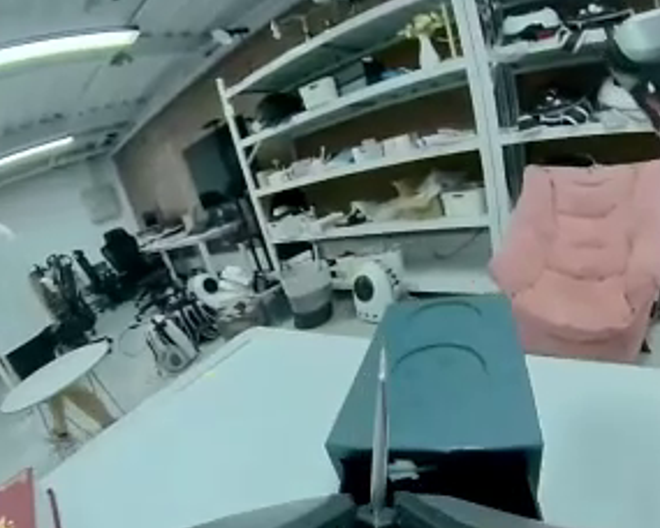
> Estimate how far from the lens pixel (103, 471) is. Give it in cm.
Approximately 37.7 cm.
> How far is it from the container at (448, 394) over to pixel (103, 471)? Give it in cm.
Roughly 45.2 cm in a straight line.
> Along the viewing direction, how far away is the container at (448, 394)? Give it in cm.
Roughly 25.3 cm.
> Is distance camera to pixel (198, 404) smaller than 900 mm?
Yes.
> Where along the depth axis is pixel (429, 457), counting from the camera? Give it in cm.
Roughly 20.6 cm.
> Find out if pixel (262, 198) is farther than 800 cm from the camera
No.
